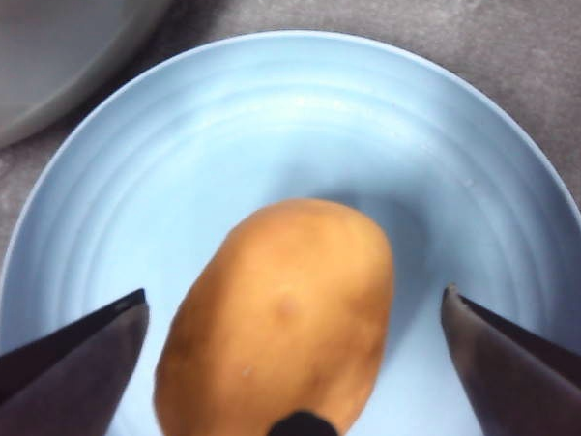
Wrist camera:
**The spot at pixel (477, 129) and the spot at pixel (207, 38): which is further from the camera?**
spot at pixel (207, 38)

**What's the range from the camera to the spot at pixel (527, 147)? Answer in millimetres. Leave out the unit.**
135

**How far is the spot at pixel (531, 299) from me, looking through this camera? Answer in millimetres. Leave out the unit.**
145

**How far is the spot at pixel (84, 89) from me, looking through this camera? Answer in millimetres. Leave out the unit.**
163

**Does the gap between the lens and the spot at pixel (37, 237) exceed 100 millimetres? (Y/N)**
Y

**So how far away from us is the spot at pixel (127, 67) in this picture? Answer in millimetres. Leave out the unit.**
186

**Say how far the spot at pixel (207, 38) is from the spot at pixel (477, 129). Answer in millimetres. Leave out the unit.**
116

